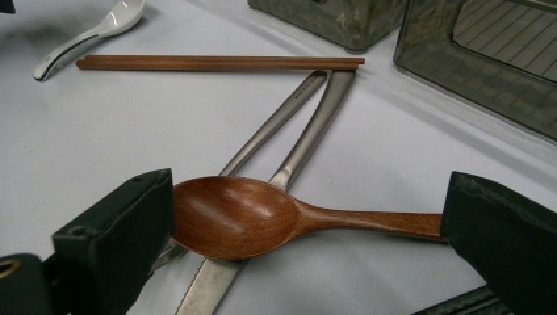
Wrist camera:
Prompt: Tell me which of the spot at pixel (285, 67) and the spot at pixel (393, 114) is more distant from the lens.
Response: The spot at pixel (285, 67).

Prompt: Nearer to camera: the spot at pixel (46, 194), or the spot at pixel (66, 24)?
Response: The spot at pixel (46, 194).

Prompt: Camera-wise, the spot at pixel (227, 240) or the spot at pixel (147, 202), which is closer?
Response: The spot at pixel (147, 202).

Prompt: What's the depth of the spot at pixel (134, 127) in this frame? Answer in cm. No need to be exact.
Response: 21 cm.

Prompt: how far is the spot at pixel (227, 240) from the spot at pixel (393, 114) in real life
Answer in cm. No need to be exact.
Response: 13 cm.

